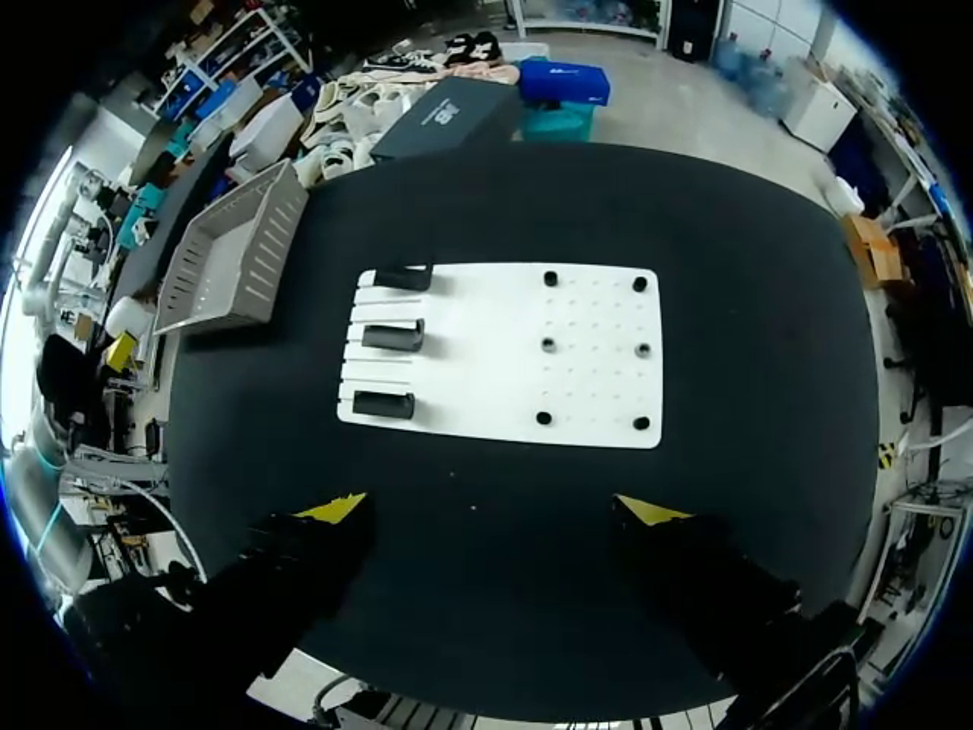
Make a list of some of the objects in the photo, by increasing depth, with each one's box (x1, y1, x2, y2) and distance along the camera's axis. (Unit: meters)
1. white perforated board: [338, 263, 663, 449], 0.264 m
2. dark gray box: [371, 78, 523, 163], 0.507 m
3. shoe: [321, 143, 354, 181], 0.607 m
4. shoe: [301, 110, 351, 149], 0.709 m
5. teal plastic bin: [521, 102, 594, 141], 0.833 m

